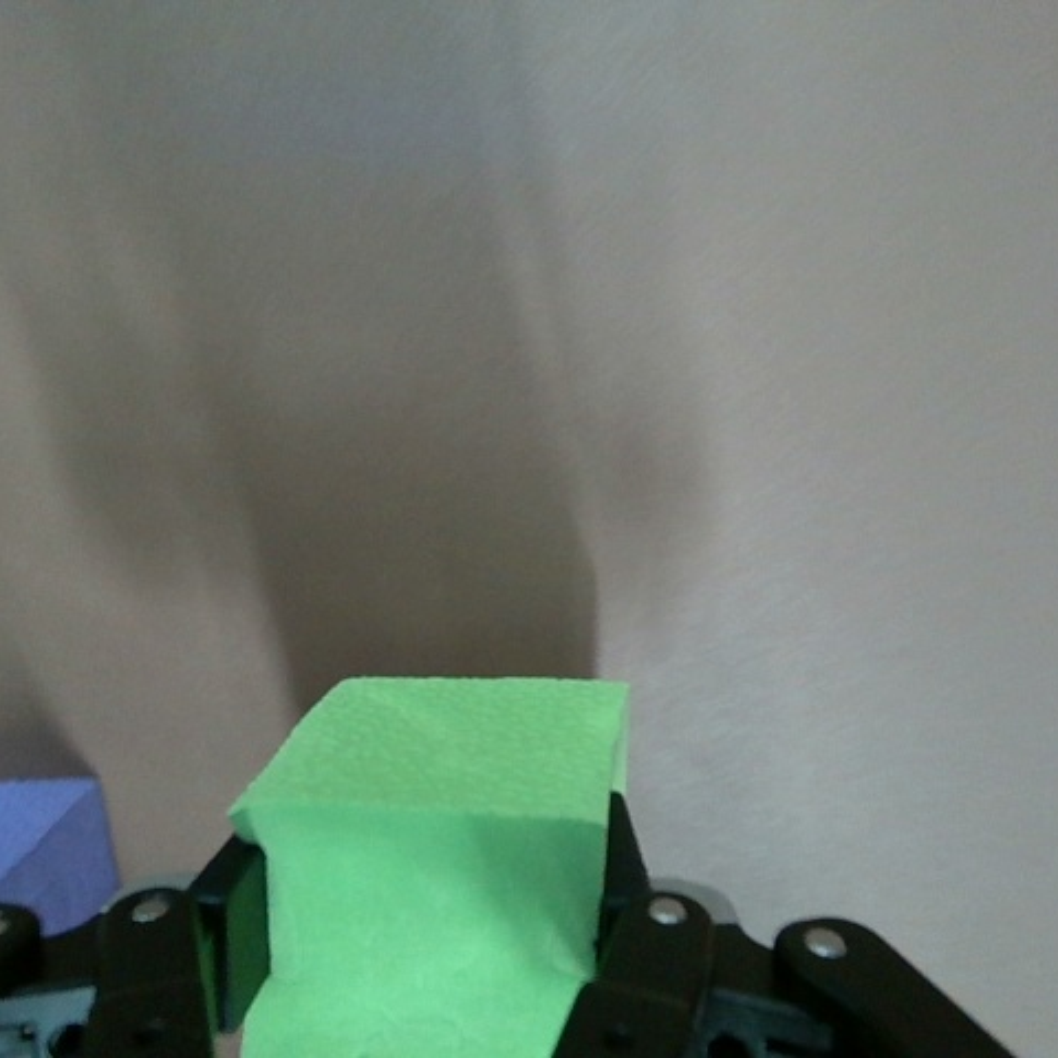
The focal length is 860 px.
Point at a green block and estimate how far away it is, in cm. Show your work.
Pixel: (428, 816)
Opposite edges: (270, 868), (602, 868)
Size in pixels = 602 - 270 = 332 px
Physical size: about 5.0 cm
Depth = focal length * physical size / size in pixels = 860 * 5.0 / 332 = 13.0 cm
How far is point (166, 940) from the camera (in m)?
0.106
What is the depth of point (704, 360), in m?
0.181
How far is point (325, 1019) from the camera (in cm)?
13.3
